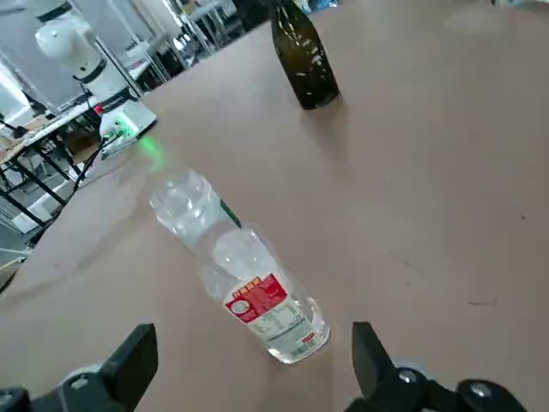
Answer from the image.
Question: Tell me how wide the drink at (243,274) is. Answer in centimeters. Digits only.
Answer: 5.9

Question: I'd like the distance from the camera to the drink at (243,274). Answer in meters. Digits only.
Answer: 0.239

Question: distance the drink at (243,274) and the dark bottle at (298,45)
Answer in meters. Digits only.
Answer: 0.504

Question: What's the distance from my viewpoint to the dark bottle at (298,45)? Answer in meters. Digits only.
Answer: 0.602

